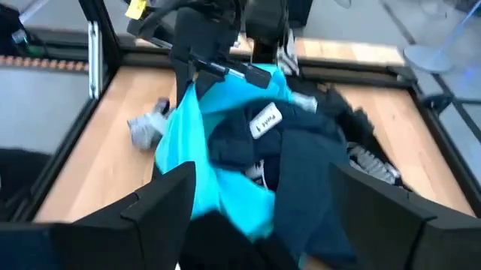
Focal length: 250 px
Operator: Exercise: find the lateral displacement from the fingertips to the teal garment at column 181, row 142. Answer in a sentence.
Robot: The left-right offset of the teal garment at column 181, row 142 with respect to the end effector is 0.086 m to the left.
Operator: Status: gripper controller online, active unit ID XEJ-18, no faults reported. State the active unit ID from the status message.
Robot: XEJ-18
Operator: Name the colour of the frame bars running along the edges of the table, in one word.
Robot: Black
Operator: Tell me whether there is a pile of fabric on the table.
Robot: Yes, there is.
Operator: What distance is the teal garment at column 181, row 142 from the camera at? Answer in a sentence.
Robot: The teal garment at column 181, row 142 is at a depth of 0.316 m.
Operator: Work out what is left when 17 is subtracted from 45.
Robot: 28
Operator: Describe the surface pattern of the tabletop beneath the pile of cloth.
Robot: Light wood grain
